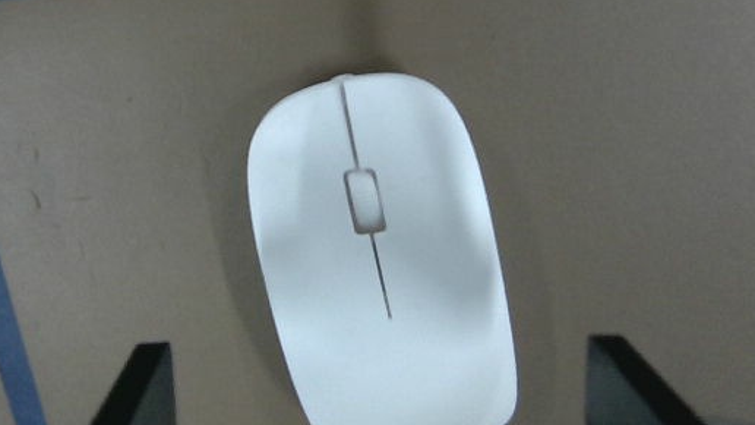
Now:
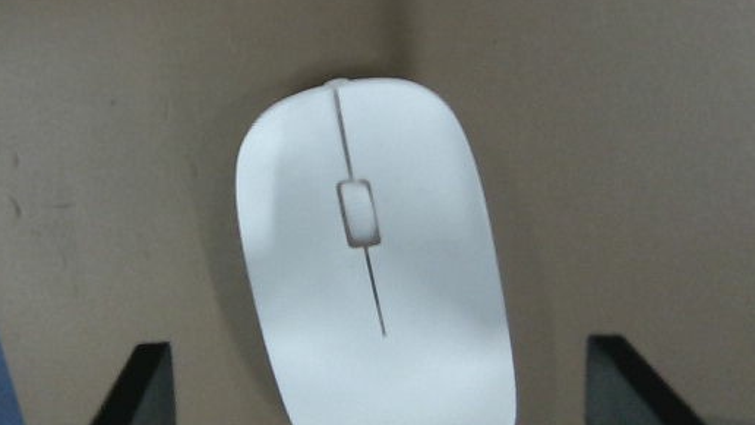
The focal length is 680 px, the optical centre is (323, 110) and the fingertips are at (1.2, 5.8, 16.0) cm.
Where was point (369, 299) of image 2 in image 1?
[376, 284]
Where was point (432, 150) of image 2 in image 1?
[434, 140]
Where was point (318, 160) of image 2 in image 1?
[326, 151]
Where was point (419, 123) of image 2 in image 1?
[421, 115]
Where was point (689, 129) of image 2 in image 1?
[680, 121]
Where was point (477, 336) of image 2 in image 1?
[479, 320]
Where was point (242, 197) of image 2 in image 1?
[253, 187]
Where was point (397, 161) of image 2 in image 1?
[401, 152]
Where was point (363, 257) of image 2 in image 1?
[369, 243]
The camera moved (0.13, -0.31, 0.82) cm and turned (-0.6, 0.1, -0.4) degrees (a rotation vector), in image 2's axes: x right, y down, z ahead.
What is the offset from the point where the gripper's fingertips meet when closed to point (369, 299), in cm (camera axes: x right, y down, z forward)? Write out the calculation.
In image 1: (376, 284)
Lens distortion: small
Corrected for the turn = (376, 284) rotated by (0.6, -0.1, 0.4) degrees = (373, 277)
Parallax in y = 277 - 299 = -22 px
Pixels from centre = 277 - 110 = 167 px
Depth = (focal length * move down - pixels from centre * move ahead) / parallax = (680 * (-0.31) - 167 * 0.82) / (-22) = (-210.8 - 136.94) / (-22) = -347.74 / (-22) = 15.8 cm
Right of the camera = (x - centre x) * depth / focal length = (369 - 323) * 15.8 / 680 = 1.1 cm
Down from the camera = (y - centre y) * depth / focal length = (299 - 110) * 15.8 / 680 = 4.4 cm
From the fingertips = (right, down, depth) - fingertips = (1.1, 4.4, 15.8) - (1.2, 5.8, 16.0) = (-0.1, -1.4, -0.2) cm
Would closing now pinch that exact spot? maybe
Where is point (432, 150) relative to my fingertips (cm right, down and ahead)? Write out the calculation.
In image 1: (434, 140)
Lens distortion: small
Corrected for the turn = (434, 140) rotated by (0.6, -0.1, 0.4) degrees = (433, 134)
Parallax in y = 134 - 150 = -16 px
Pixels from centre = 134 - 110 = 24 px
Depth = (focal length * move down - pixels from centre * move ahead) / parallax = (680 * (-0.31) - 24 * 0.82) / (-16) = (-210.8 - 19.68) / (-16) = -230.48 / (-16) = 14.4 cm
Right of the camera = (x - centre x) * depth / focal length = (432 - 323) * 14.4 / 680 = 2.3 cm
Down from the camera = (y - centre y) * depth / focal length = (150 - 110) * 14.4 / 680 = 0.8 cm
From the fingertips = (right, down, depth) - fingertips = (2.3, 0.8, 14.4) - (1.2, 5.8, 16.0) = (1.1, -5.0, -1.6) cm
Would closing now pinch that exact spot? no
